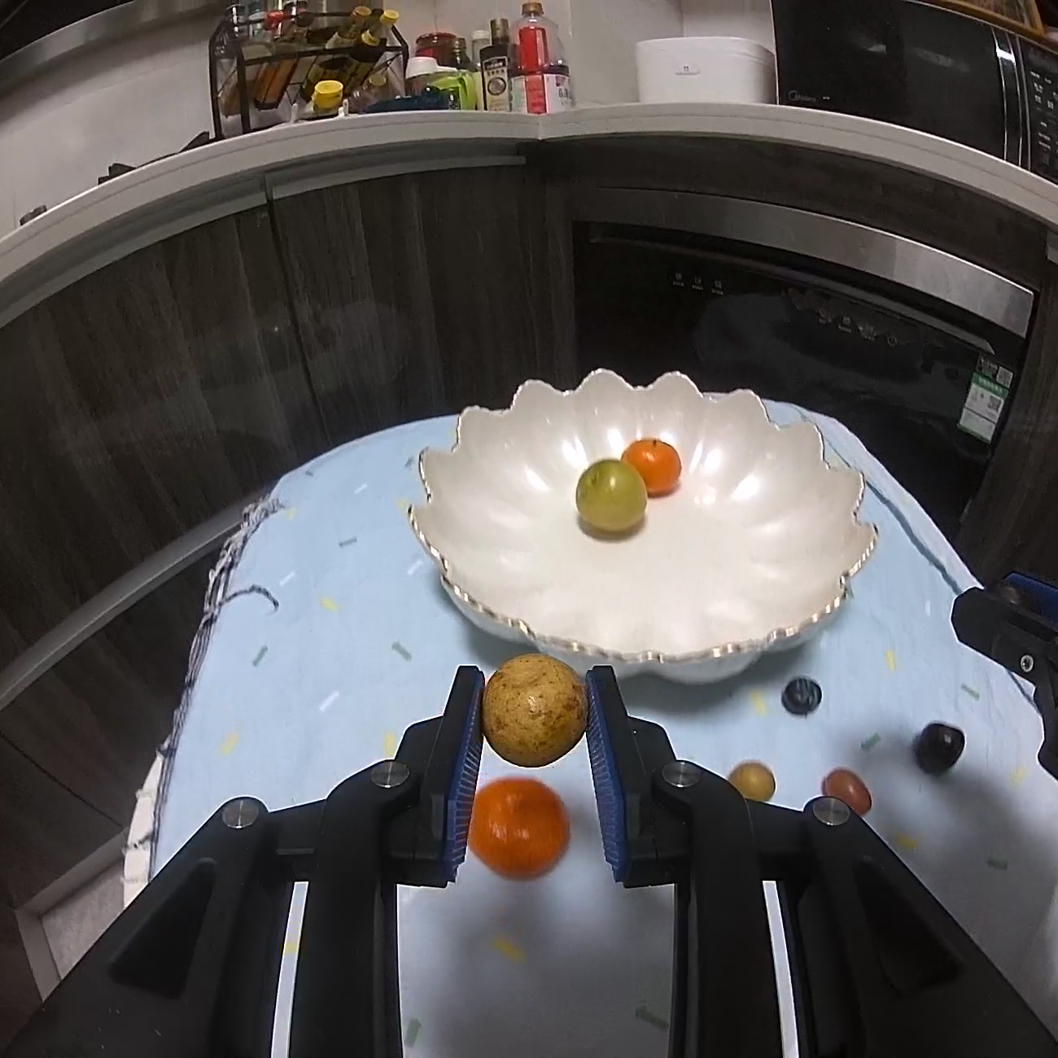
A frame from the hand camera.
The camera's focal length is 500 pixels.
In a depth map where nearer surfaces are rendered brighter, which of the speckled yellow-brown fruit at pixel x=532, y=710 or the green fruit at pixel x=609, y=490 would appear brighter?
the speckled yellow-brown fruit
Someone sharing the camera's viewpoint is told to glance toward the pale blue cloth at pixel x=343, y=644. With 12 o'clock straight ahead, should they glance nearer 9 o'clock or 3 o'clock?
9 o'clock
Is the claim 'the green fruit at pixel x=609, y=490 is nearer the camera than the speckled yellow-brown fruit at pixel x=532, y=710' true?
no
